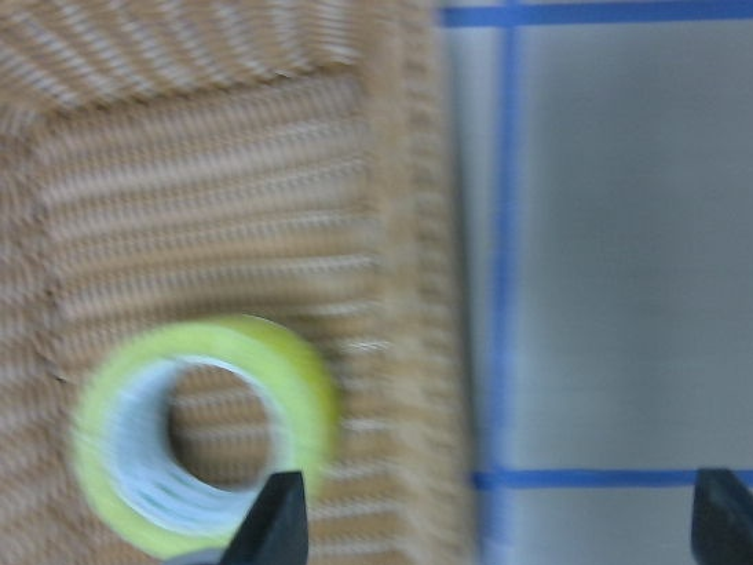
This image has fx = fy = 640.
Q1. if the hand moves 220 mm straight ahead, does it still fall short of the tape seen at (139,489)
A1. Nope.

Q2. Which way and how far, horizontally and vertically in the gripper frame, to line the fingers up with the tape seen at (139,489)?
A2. It's 0.161 m left and 0.065 m down.

